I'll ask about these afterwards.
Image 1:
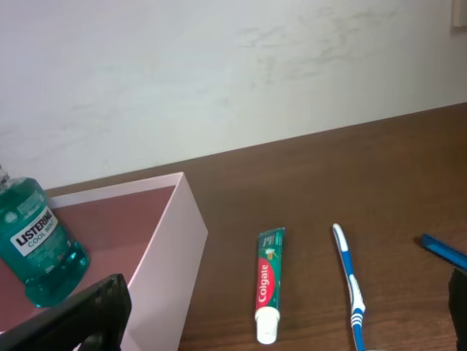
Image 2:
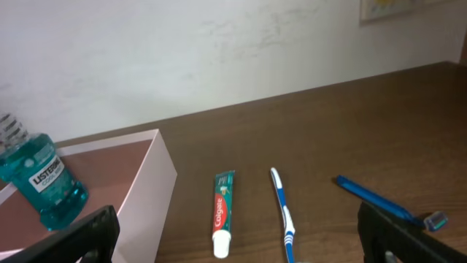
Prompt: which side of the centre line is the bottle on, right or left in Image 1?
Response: left

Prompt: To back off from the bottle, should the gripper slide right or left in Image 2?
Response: right

